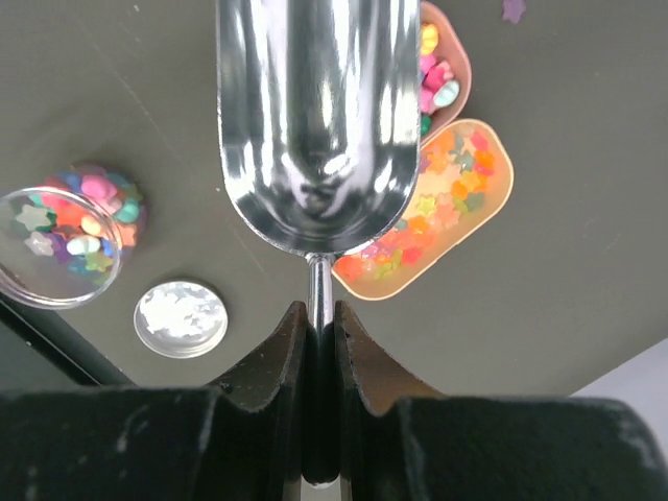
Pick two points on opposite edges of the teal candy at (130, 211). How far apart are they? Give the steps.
True size ≈ 2.0 cm
Endpoints: (121, 222), (137, 203)
Size in pixels = √((137 − 121)² + (222 − 203)²) = 25 px
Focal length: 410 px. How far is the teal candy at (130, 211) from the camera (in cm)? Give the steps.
Depth = focal length × true size / size in pixels = 410 × 2.0 / 25 = 32.8 cm
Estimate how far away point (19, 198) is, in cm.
29.4
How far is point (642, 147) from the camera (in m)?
0.44
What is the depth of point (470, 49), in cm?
36.6
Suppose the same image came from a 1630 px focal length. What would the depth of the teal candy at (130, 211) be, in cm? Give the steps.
Depth = focal length × true size / size in pixels = 1630 × 2.0 / 25 = 130.4 cm
